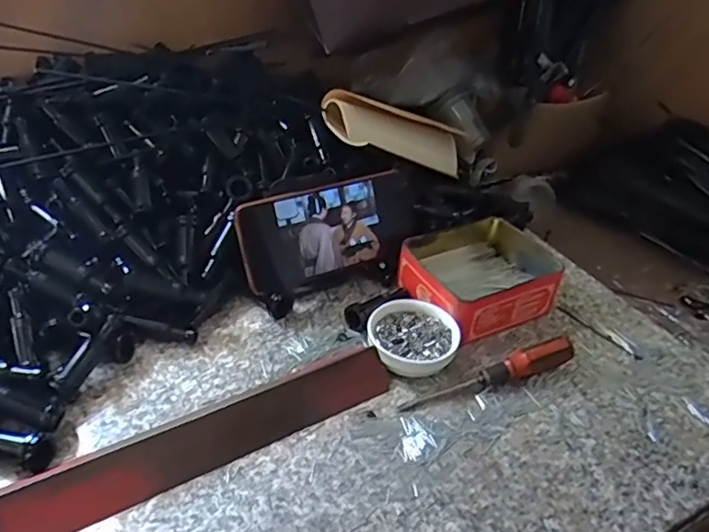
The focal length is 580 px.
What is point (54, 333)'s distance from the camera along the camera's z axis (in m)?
0.438

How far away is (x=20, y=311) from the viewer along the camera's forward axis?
431 millimetres

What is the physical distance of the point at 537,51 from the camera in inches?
29.67

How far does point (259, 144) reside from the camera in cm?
58.6

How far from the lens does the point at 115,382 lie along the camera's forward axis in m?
0.434

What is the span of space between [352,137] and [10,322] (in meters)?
0.349

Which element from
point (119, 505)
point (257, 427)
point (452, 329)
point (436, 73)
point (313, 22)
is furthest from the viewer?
point (436, 73)

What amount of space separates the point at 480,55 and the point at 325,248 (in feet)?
1.327

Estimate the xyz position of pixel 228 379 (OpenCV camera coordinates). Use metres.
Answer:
(-0.097, 0.088, 0.444)

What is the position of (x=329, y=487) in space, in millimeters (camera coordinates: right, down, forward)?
(-16, 144, 375)

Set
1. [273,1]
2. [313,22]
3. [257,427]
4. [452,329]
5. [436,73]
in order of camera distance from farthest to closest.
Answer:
1. [436,73]
2. [273,1]
3. [313,22]
4. [452,329]
5. [257,427]

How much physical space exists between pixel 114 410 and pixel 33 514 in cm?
9.1

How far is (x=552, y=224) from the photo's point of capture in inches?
28.58

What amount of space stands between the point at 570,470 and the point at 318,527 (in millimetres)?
180

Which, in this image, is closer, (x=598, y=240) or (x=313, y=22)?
(x=313, y=22)

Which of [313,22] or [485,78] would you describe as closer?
[313,22]

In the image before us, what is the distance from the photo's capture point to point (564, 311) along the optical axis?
543mm

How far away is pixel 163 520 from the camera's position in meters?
0.349

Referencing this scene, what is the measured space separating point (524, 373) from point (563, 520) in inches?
4.73

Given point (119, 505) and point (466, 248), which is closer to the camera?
point (119, 505)

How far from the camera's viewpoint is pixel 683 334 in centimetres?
56.8

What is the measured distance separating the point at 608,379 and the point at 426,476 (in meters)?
0.189

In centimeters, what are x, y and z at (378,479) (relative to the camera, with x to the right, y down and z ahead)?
(1.6, 14.2, 38.3)
